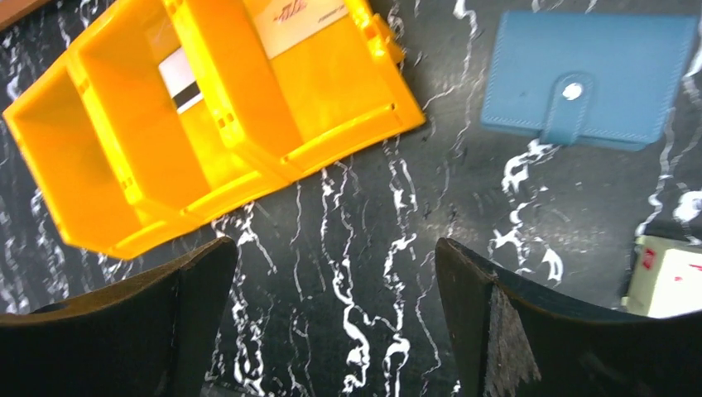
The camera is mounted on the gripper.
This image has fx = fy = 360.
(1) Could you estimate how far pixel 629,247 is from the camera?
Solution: 247 mm
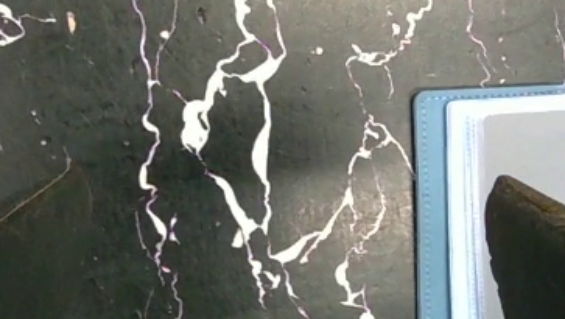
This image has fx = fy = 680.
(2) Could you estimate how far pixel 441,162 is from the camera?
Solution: 271 mm
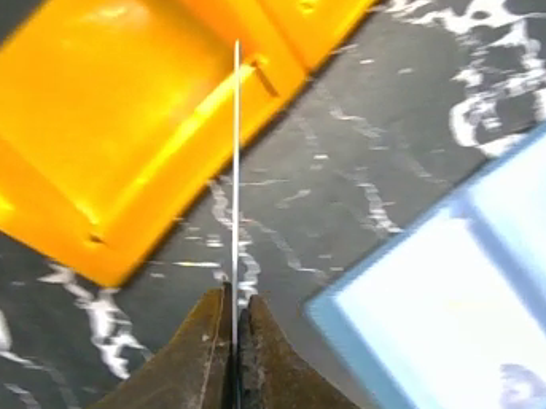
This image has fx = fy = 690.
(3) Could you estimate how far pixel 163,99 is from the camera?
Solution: 307 mm
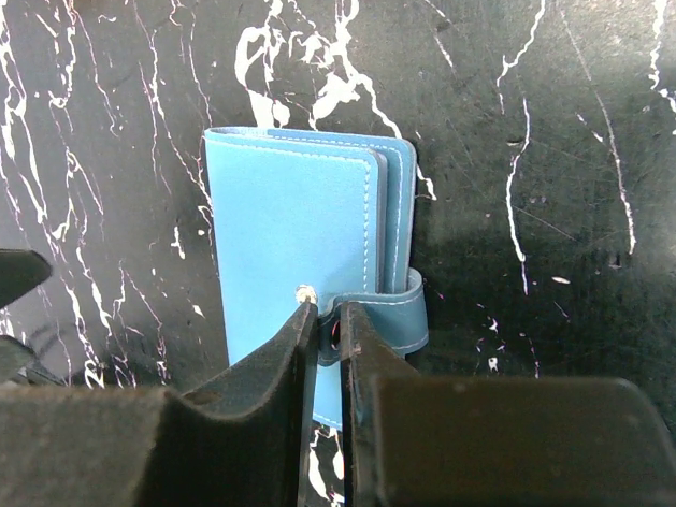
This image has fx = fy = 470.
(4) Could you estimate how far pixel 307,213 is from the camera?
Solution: 149 mm
